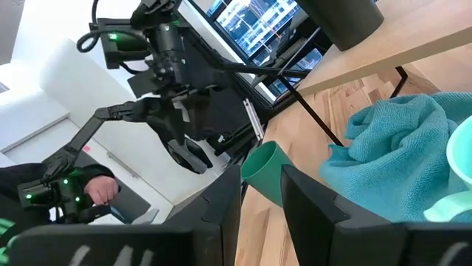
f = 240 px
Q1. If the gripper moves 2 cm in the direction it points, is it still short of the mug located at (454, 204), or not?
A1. Yes.

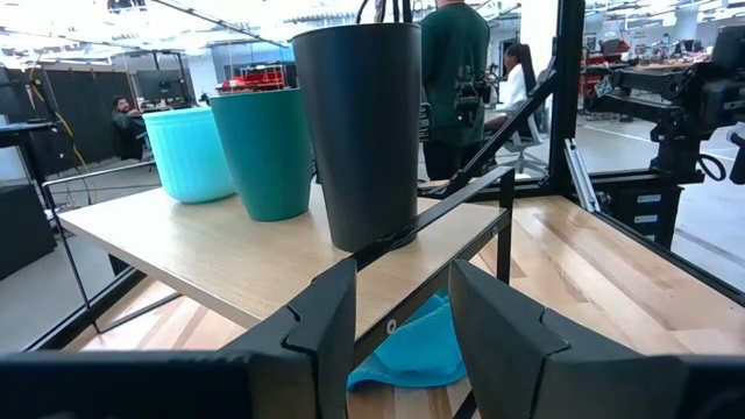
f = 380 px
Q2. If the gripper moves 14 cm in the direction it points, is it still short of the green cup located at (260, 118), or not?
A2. Yes.

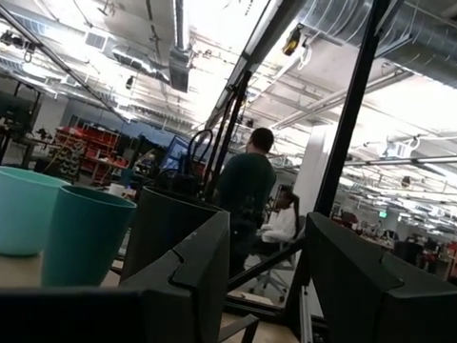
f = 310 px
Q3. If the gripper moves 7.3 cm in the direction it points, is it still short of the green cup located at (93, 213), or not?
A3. Yes.

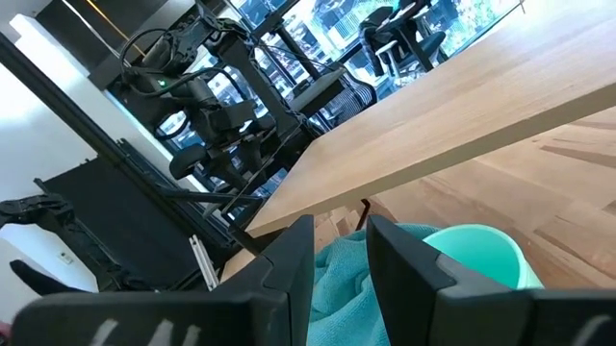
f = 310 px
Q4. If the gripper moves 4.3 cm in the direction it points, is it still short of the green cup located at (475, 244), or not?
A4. Yes.

